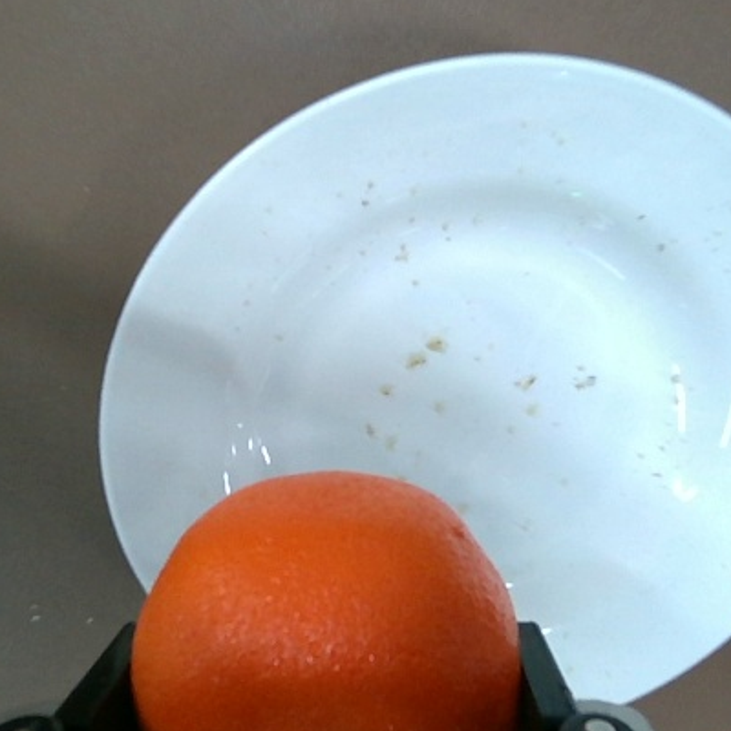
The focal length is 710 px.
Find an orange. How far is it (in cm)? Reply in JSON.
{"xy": [328, 660], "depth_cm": 11.6}
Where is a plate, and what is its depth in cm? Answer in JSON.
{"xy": [523, 286], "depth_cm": 21.5}
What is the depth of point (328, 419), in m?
0.229
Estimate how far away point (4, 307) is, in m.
0.216
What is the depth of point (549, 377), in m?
0.228
